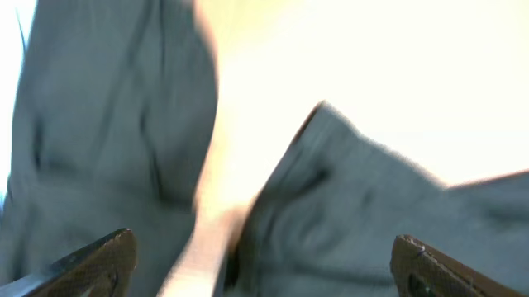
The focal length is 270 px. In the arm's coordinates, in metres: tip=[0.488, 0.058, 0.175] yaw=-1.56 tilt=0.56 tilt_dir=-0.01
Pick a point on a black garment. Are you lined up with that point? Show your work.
Black garment: at (112, 120)
Going straight down, the gripper lands at: (262, 201)
Gap right in the image: about -0.137 m
Gap up in the image: about 0.073 m
Image right, in the arm's axes = (cos(yaw), sin(yaw)) = (cos(-1.56), sin(-1.56)) = (0.011, -1.000)
Image up, in the arm's axes = (-sin(yaw), cos(yaw)) = (1.000, 0.011)
Move = gap right * image right + gap up * image up = -0.137 * (0.011, -1.000) + 0.073 * (1.000, 0.011) = (0.071, 0.138) m
Goal = tip + move = (0.488, 0.058) + (0.071, 0.138) = (0.559, 0.196) m
Distance to move = sqrt(0.071^2 + 0.138^2) = 0.155 m
Lined up (within 0.02 m)? 0.155 >= 0.02, so no
